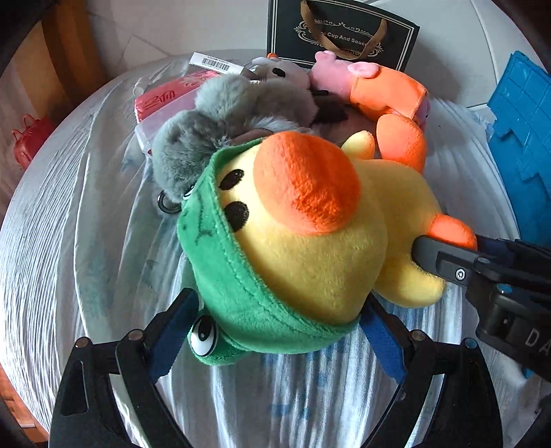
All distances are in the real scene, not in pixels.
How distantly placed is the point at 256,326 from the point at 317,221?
1.87 inches

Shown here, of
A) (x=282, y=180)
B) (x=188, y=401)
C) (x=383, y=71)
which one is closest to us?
(x=282, y=180)

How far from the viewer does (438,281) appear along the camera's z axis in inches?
3.53

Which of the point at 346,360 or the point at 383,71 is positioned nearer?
the point at 346,360

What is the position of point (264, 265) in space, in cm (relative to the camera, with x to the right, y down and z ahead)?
(-0.4, 1.2, 7.5)

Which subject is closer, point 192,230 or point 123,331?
point 192,230

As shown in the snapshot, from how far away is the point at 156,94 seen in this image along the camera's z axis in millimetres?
174

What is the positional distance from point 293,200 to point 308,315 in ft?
0.141

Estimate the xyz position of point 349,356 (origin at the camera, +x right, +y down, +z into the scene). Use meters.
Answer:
(0.054, 0.090, 0.129)

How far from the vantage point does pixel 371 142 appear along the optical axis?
12.6cm

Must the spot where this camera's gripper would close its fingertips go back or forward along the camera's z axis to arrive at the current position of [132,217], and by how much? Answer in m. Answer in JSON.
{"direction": "forward", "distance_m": 0.039}

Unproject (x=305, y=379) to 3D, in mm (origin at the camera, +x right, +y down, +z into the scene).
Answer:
(21, 102, 121)

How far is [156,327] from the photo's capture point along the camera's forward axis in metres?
0.073

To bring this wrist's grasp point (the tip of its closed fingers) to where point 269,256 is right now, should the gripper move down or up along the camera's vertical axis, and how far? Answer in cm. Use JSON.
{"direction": "up", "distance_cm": 2.6}

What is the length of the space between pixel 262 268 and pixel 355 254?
0.036m

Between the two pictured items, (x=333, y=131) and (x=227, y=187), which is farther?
(x=333, y=131)

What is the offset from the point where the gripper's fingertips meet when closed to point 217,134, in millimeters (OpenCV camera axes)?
(-40, -103, 1)

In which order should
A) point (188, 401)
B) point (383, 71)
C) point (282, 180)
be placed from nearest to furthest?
point (282, 180), point (188, 401), point (383, 71)

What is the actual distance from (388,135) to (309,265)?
10.7 centimetres

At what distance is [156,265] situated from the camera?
0.153m

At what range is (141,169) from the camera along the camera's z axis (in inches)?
7.66

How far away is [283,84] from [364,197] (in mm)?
136

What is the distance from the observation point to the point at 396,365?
6.0cm

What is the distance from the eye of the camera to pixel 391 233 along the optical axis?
3.86 inches

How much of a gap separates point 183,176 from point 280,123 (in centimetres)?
8.1

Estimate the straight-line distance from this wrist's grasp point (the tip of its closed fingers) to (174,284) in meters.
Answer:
0.079

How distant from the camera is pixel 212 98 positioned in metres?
0.127
